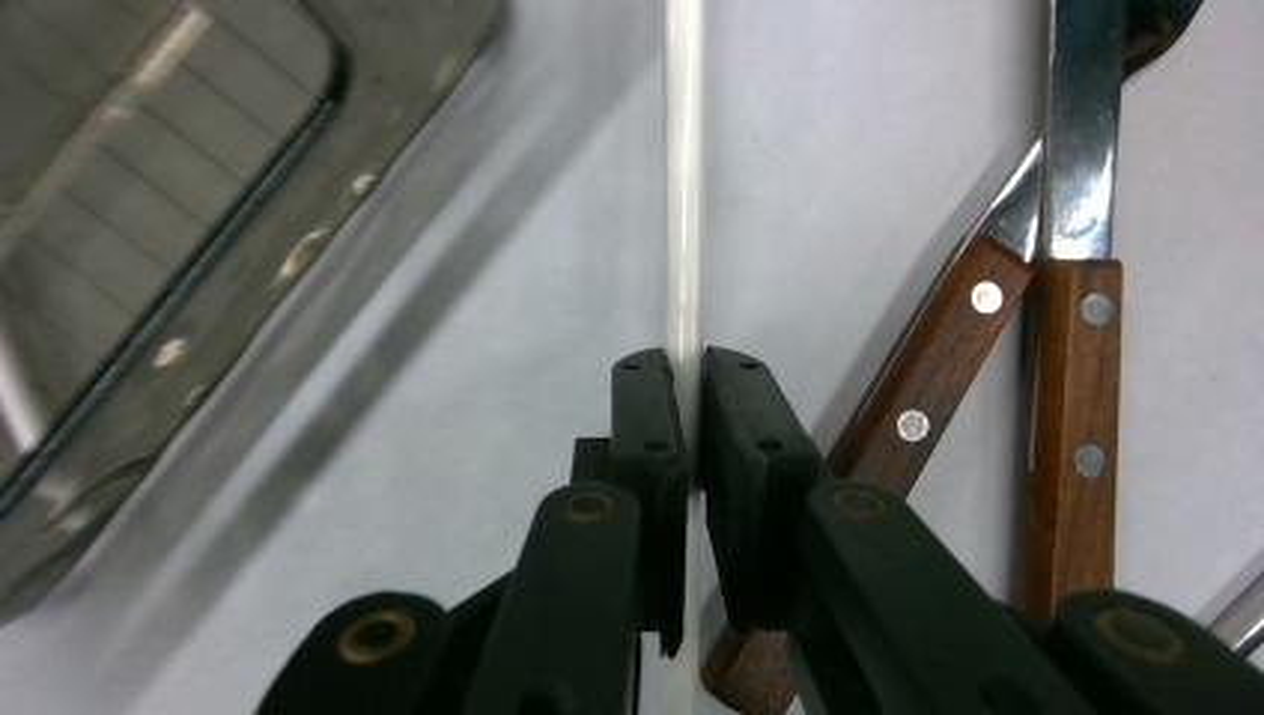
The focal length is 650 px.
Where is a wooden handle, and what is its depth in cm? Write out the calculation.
Location: (1068, 513)
Edges: (1034, 437), (1117, 440)
Size in pixels = √((1117 − 1034)² + (440 − 437)²) = 83 px
Real size ≈ 1.4 cm
Distance = focal length × real size ÷ size in pixels = 650 × 1.4 ÷ 83 = 11.0 cm
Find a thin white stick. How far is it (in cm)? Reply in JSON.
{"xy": [681, 52], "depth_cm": 9.8}
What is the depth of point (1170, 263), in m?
0.127
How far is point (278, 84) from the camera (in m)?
0.077
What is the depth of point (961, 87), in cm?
12.5
